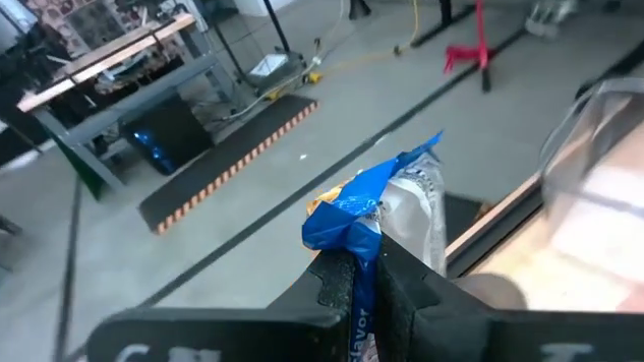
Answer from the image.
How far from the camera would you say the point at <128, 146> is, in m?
About 3.001 metres.
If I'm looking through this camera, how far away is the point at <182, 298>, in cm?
Close to 161.8 centimetres.
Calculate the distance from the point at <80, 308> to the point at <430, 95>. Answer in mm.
About 2436 millimetres, straight-line.
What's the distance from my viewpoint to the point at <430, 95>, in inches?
About 82.1 inches.
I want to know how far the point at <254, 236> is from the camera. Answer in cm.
173.7 centimetres.
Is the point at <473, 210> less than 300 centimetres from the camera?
yes
